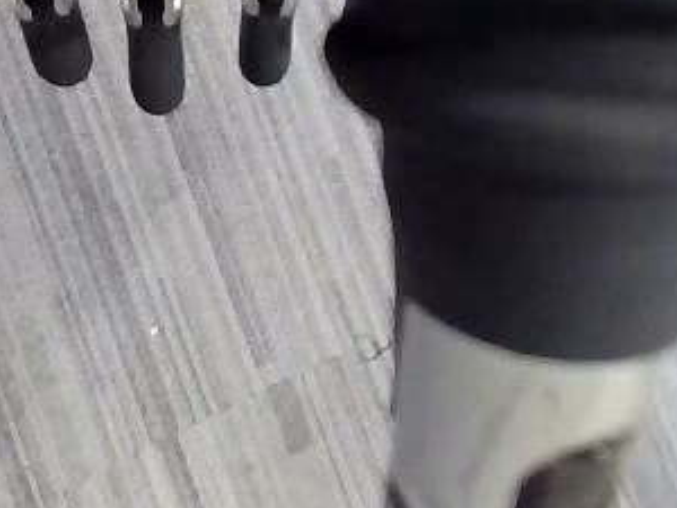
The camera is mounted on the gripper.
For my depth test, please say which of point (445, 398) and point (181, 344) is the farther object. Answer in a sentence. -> That would be point (181, 344).
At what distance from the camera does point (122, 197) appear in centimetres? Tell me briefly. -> Approximately 58.7 cm.
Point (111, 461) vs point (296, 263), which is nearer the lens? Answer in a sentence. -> The nearer one is point (111, 461).
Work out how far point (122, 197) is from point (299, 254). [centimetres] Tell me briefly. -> Roughly 18.5 cm in a straight line.
